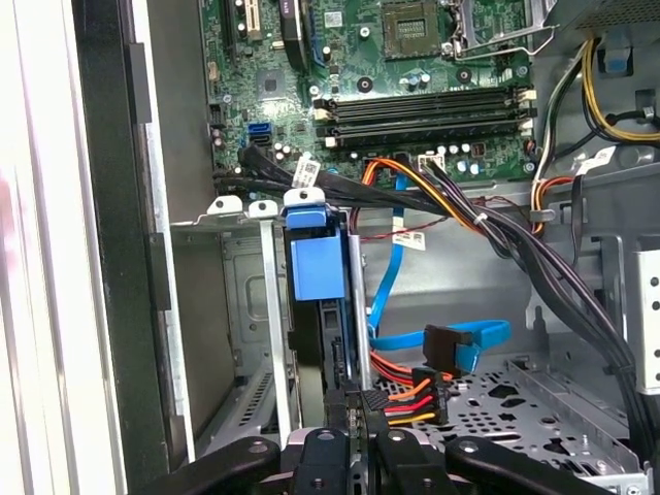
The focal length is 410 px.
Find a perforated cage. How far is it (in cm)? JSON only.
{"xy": [601, 20], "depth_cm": 26.6}
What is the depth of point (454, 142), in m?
0.31
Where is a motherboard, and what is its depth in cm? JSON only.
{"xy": [344, 83], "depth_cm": 31.1}
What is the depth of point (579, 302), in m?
0.24
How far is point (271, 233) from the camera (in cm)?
17.8
